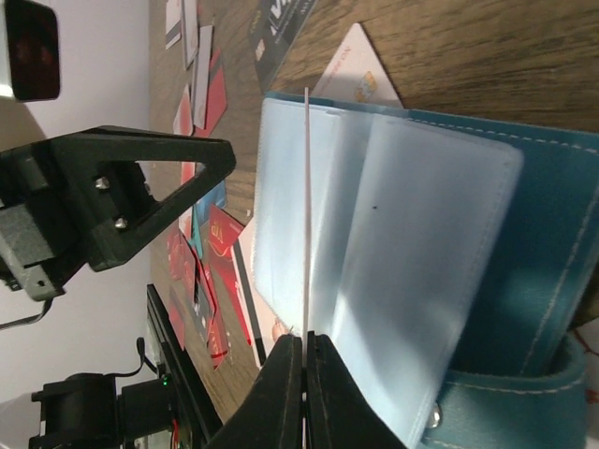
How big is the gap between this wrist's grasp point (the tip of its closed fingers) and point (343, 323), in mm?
43

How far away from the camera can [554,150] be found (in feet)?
0.249

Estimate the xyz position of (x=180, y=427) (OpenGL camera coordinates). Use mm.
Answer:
(-139, -240, -429)

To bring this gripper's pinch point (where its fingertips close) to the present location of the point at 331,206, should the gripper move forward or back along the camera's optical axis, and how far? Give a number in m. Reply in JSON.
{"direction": "forward", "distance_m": 0.038}

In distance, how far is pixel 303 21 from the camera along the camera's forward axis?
0.176 m

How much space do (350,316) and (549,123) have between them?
3.27 inches

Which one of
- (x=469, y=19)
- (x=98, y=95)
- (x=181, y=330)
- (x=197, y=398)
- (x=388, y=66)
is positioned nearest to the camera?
(x=469, y=19)

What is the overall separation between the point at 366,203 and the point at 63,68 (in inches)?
26.14

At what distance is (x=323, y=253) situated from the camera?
13.9 centimetres

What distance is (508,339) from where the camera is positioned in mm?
85

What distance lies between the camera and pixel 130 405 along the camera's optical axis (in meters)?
0.425

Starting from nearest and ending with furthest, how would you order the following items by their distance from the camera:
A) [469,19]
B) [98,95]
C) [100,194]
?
[469,19], [100,194], [98,95]

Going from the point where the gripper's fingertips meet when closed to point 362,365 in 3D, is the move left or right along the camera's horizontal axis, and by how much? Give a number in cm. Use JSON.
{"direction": "right", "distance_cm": 2.0}

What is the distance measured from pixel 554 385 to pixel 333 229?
7.9cm

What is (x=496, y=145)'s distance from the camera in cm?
7.4

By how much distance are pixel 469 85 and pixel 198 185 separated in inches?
5.25

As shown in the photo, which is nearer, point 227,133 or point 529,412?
point 529,412

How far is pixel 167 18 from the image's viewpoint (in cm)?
45.8

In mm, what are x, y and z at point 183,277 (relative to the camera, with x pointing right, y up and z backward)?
(-130, -60, -416)

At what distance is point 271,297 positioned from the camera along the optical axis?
0.179 m

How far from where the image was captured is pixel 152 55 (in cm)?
57.4

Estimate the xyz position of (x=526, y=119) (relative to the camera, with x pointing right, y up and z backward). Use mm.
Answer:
(56, 26, -89)

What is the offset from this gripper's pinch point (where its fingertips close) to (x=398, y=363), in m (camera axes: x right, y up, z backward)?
(0.027, -0.005, -0.008)

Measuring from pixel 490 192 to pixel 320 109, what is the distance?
7.4 centimetres

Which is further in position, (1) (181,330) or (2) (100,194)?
(1) (181,330)

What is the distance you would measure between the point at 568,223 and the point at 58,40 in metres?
0.227

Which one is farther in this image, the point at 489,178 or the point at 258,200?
the point at 258,200
